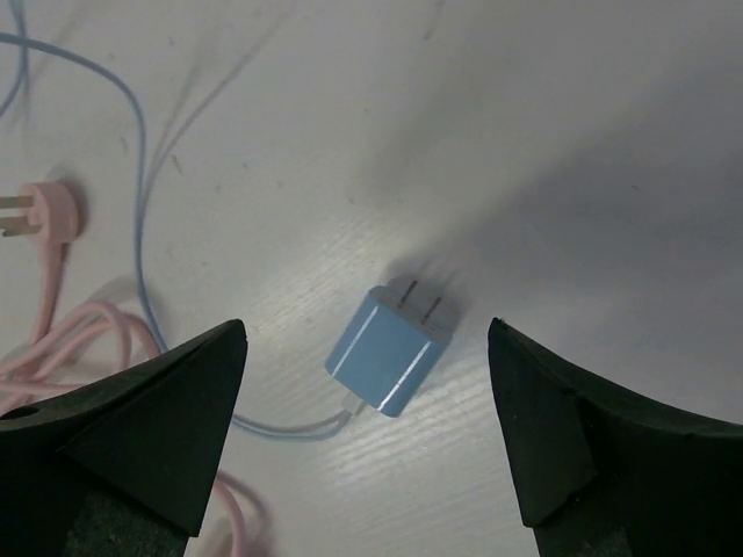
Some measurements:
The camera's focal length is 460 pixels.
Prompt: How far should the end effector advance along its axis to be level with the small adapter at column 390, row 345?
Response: Still 2.0 centimetres.

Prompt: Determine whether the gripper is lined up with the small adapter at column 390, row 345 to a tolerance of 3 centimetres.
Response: No

